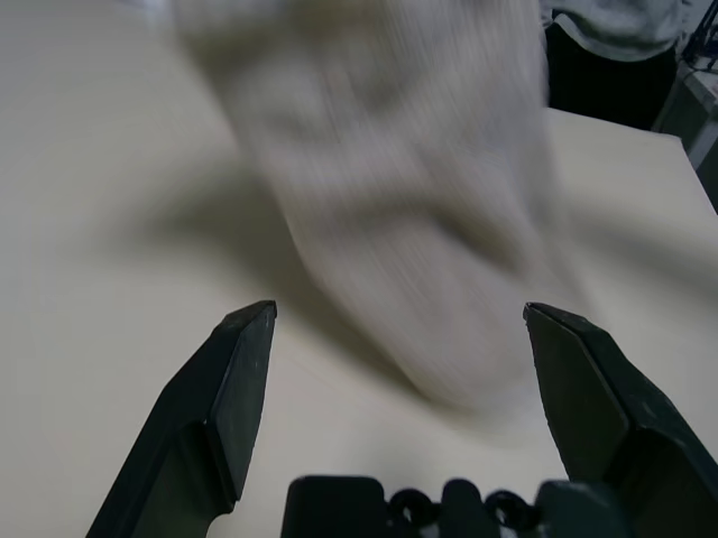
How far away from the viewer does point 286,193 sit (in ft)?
0.73

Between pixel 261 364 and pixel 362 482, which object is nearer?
pixel 362 482

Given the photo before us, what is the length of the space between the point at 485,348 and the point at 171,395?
0.20 metres

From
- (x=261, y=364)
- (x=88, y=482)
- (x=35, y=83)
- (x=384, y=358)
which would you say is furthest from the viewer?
(x=35, y=83)

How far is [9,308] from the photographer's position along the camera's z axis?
0.24 meters

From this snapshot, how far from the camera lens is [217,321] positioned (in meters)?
0.25

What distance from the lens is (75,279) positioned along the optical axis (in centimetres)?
26.2

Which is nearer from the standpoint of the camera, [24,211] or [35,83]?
[24,211]

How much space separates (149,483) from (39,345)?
8.07 inches

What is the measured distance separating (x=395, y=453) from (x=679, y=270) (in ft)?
0.97

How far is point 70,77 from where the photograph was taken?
0.54 m

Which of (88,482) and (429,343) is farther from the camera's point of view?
(429,343)

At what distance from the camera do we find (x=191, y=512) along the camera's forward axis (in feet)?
0.25

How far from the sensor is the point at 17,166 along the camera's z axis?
0.36 meters

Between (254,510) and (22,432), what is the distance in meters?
0.11

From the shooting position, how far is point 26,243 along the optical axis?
0.931 ft

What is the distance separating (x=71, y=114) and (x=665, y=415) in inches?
21.76

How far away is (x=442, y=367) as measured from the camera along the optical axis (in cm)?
23.1

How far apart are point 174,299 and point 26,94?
0.41 meters

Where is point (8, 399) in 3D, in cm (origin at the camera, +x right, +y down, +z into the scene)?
(-15.8, 5.5, 19.7)

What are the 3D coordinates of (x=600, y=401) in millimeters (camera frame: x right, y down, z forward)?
(45, 23, 80)

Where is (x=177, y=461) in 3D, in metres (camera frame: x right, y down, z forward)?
(-0.029, 0.030, 0.071)

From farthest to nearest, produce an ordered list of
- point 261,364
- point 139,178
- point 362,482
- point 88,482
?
point 139,178 → point 88,482 → point 261,364 → point 362,482
